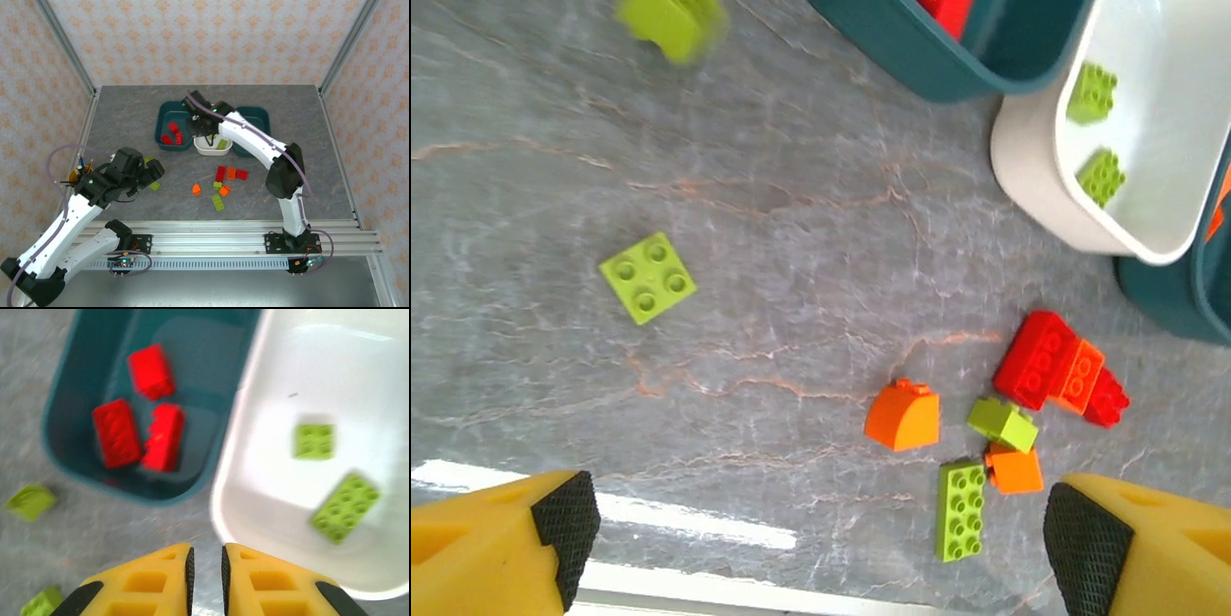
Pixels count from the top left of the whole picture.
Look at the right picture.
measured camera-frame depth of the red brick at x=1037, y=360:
35cm.
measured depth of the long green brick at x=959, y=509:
34cm.
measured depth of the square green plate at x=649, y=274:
23cm.
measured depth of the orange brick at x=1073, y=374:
37cm.
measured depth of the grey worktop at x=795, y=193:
28cm.
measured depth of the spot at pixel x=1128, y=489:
8cm.
